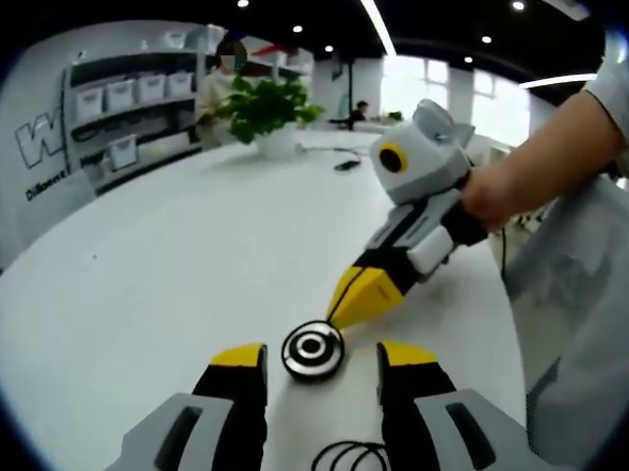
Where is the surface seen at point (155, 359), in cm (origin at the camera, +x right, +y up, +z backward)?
(-13.6, -10.3, -13.6)

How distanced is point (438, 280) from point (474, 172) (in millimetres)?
123

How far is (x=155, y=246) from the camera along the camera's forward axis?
28.5 centimetres

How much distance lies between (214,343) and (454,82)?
5286 millimetres

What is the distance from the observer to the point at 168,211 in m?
0.399

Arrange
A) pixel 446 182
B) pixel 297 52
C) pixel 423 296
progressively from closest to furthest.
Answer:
pixel 446 182 < pixel 423 296 < pixel 297 52

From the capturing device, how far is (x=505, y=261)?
0.742 feet

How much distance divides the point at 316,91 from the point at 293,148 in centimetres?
431.7

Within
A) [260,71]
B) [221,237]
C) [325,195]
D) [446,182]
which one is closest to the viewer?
[446,182]

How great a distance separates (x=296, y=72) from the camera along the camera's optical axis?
3281mm

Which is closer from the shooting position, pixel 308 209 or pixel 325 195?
pixel 308 209

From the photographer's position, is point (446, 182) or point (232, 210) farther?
point (232, 210)

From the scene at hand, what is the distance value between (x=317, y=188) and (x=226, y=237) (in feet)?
0.772

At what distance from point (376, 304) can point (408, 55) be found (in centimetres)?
524.9

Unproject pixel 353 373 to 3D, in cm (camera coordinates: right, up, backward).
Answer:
(2.8, -9.9, -14.0)

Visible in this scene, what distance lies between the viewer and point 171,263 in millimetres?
251

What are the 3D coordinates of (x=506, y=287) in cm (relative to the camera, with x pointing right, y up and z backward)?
(25.2, -6.6, -21.4)

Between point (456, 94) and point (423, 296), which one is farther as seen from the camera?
point (456, 94)

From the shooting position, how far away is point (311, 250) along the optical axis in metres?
0.274

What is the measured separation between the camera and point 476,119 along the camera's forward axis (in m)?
3.318

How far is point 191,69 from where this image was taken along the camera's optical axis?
177.0 cm

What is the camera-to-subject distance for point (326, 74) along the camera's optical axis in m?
3.867

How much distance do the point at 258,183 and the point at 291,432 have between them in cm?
48.8
